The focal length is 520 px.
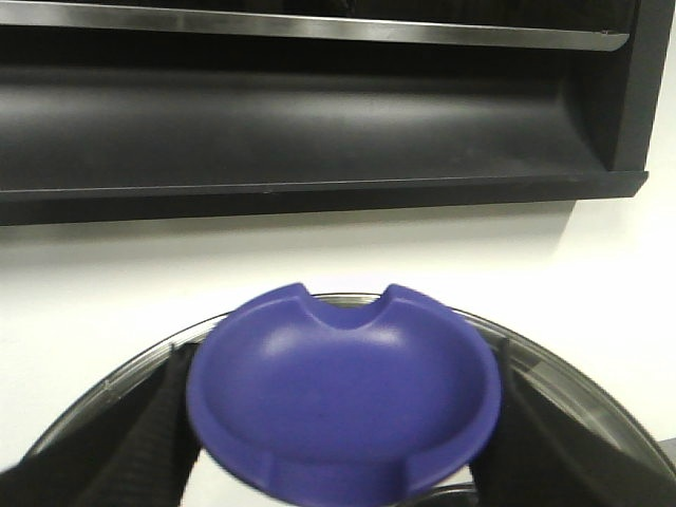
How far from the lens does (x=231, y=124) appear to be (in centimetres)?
37.7

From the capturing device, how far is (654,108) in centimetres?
43.0

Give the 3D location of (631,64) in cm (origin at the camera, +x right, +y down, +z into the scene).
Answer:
(23.0, -13.2, 41.5)

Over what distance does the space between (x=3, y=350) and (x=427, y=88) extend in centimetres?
38.7

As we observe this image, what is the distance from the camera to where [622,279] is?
21.61 inches

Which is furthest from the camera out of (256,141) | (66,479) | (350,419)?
(256,141)

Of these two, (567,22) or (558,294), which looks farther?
(558,294)

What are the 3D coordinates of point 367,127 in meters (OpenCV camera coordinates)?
(0.022, -0.082, 0.406)

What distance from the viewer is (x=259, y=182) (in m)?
0.371

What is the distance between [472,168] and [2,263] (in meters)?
0.365

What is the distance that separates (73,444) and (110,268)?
367mm

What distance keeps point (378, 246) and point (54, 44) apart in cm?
28.8

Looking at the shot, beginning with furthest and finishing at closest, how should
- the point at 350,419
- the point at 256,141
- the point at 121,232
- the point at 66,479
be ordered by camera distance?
the point at 121,232, the point at 256,141, the point at 350,419, the point at 66,479

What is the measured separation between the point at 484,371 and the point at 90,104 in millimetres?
341

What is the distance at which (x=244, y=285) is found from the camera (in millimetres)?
440

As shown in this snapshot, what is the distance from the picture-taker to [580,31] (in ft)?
1.342

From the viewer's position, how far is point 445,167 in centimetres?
41.5

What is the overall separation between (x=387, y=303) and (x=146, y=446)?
5.4 cm

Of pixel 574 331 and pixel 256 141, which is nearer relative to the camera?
pixel 256 141

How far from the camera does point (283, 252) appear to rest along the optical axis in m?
0.445

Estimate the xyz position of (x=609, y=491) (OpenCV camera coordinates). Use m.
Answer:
(0.032, 0.031, 0.063)

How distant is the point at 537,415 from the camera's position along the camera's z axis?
8.0 cm

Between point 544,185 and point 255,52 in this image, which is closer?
point 255,52
